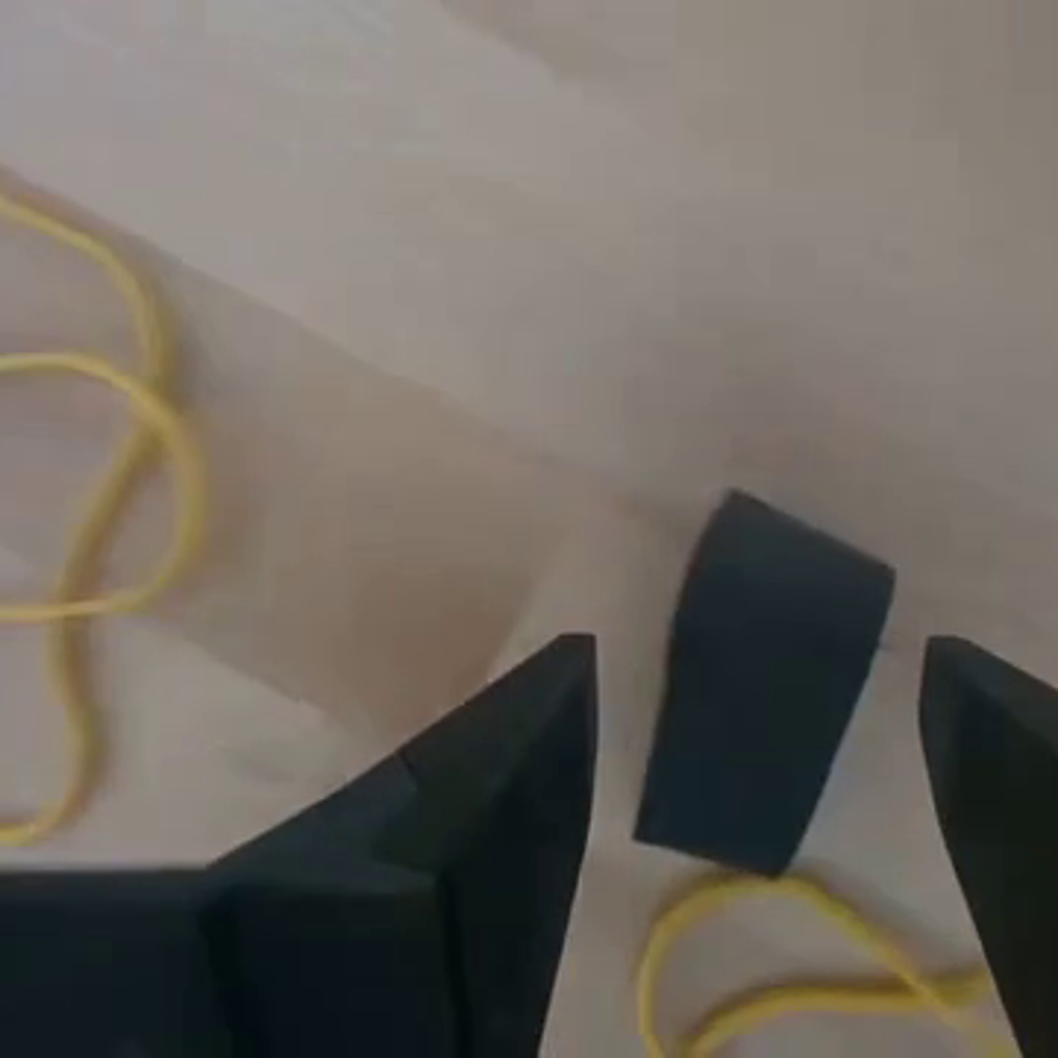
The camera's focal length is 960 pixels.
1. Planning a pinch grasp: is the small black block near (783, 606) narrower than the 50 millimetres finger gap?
Yes
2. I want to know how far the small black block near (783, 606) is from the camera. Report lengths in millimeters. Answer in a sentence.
From where the picture was taken, the small black block near (783, 606) is about 126 millimetres away.
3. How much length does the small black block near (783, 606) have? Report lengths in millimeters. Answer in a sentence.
The physical length of the small black block near (783, 606) comes to roughly 48 millimetres.
